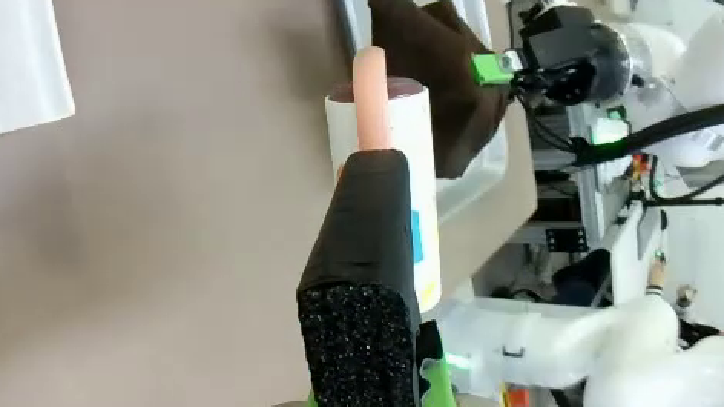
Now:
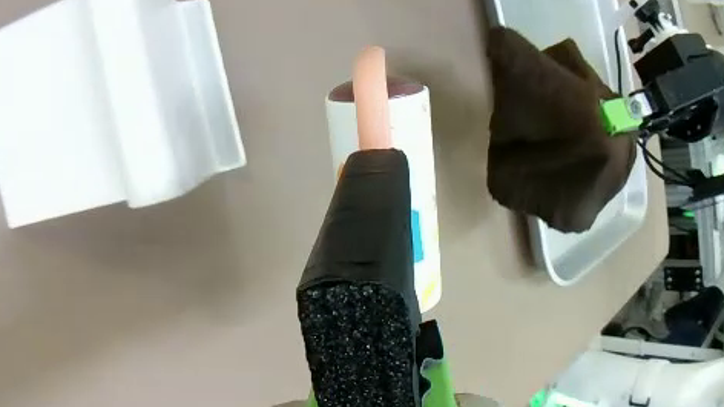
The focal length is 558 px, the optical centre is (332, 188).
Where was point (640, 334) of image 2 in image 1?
[528, 296]
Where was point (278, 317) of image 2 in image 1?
[118, 265]
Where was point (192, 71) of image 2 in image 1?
[24, 27]
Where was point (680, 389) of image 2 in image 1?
[555, 339]
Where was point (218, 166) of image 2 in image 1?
[47, 116]
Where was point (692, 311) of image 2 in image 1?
[581, 272]
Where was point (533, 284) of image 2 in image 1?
hidden
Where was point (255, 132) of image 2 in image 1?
[90, 87]
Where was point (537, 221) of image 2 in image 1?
hidden
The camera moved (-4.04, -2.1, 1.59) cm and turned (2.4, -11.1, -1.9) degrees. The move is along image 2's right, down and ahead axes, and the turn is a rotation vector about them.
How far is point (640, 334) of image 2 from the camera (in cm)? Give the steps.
Match in image 1: (528, 296)
Lens distortion: too large to triangulate
Depth: about 238.1 cm
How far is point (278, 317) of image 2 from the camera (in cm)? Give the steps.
Match in image 1: (118, 265)
Lens distortion: too large to triangulate
Depth: about 36.7 cm
